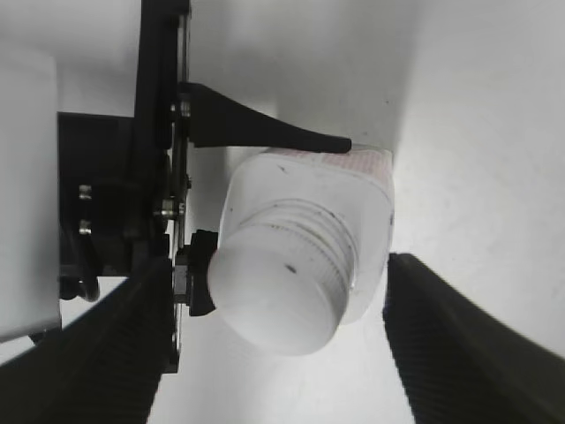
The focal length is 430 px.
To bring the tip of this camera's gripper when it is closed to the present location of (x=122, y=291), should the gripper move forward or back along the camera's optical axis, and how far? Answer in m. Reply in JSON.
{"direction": "back", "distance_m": 0.025}

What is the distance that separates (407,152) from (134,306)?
165 mm

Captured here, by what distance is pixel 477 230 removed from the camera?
225 mm

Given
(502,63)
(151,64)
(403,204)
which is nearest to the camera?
(151,64)

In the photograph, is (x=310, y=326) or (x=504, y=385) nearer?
(x=504, y=385)

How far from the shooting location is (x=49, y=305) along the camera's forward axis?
0.097 m

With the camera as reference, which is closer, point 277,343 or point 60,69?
point 277,343

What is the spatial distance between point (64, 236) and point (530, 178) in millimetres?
206

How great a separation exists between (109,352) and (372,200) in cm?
8.4

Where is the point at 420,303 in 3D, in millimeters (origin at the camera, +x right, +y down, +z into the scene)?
(30, 24, 95)

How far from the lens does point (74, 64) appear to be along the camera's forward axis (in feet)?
0.794

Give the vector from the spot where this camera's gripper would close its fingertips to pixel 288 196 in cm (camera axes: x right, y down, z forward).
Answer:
(0.2, -2.5, 1.0)

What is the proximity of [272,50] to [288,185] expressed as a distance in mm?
110

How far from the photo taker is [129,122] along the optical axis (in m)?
0.158

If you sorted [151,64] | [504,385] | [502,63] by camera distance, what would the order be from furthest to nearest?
[502,63]
[151,64]
[504,385]

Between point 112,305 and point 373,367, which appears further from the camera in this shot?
point 373,367

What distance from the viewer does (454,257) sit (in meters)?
0.232

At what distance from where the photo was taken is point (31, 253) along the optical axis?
0.303 feet

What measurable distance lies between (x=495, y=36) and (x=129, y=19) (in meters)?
0.180

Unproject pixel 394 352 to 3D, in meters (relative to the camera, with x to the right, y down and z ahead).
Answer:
(0.029, 0.041, 0.115)

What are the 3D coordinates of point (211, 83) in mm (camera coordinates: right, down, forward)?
(-39, -60, 230)

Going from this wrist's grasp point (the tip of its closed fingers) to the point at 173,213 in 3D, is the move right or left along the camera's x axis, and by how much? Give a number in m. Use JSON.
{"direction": "left", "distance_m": 0.038}

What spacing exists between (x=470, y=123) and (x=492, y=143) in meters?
0.014

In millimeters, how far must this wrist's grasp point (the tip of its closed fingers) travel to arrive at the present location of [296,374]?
179

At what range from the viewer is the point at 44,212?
0.092 meters

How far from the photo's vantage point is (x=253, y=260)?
11.2 centimetres

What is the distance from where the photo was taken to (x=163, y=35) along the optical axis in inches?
6.28
